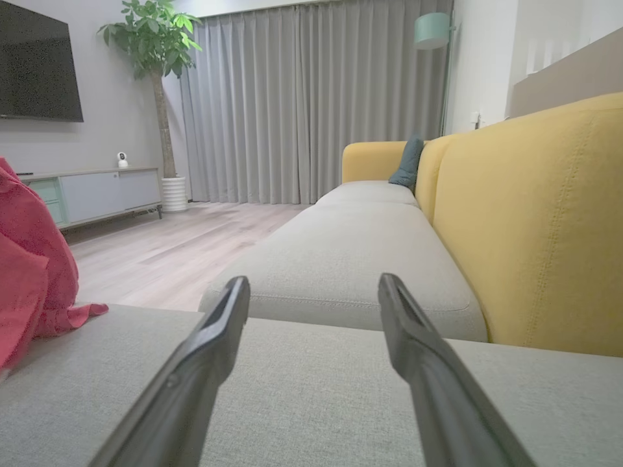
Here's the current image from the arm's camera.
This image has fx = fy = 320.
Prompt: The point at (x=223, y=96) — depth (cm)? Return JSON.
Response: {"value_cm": 391}

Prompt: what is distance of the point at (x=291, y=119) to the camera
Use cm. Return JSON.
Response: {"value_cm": 381}

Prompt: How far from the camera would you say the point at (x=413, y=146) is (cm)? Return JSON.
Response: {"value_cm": 228}

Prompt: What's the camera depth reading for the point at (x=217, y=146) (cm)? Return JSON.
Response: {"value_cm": 405}

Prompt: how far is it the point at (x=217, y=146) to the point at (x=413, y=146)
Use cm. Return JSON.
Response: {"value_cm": 263}

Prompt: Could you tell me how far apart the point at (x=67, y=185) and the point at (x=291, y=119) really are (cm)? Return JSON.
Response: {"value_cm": 239}

